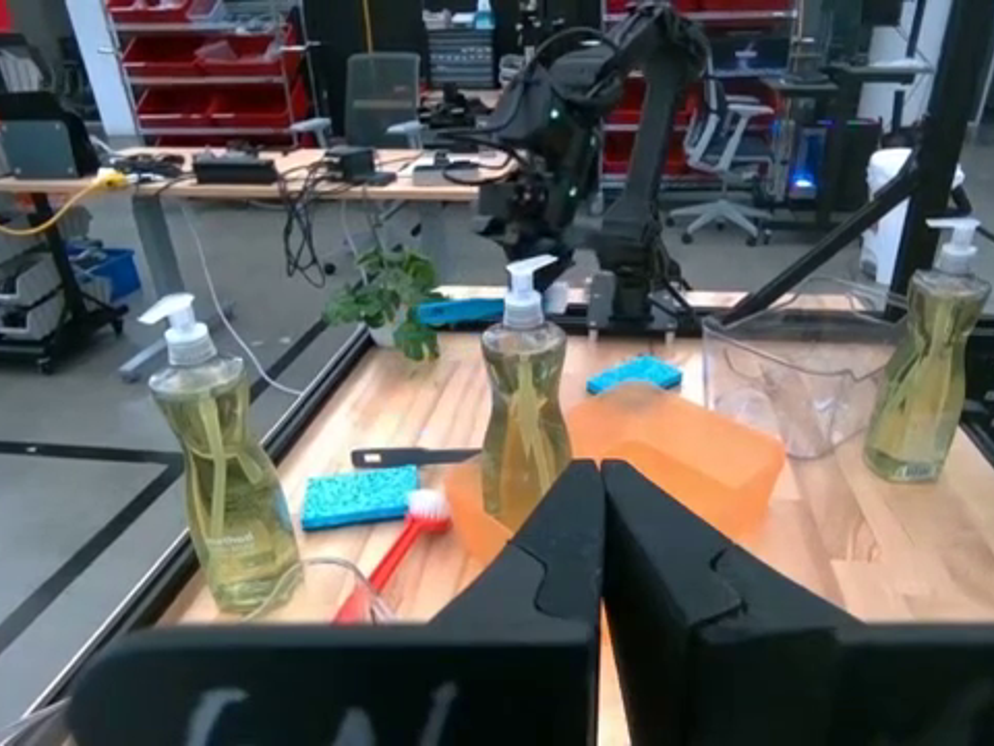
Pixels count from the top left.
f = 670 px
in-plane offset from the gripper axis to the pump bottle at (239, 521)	left by 23.1 cm, down by 20.7 cm
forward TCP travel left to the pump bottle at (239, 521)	32.3 cm
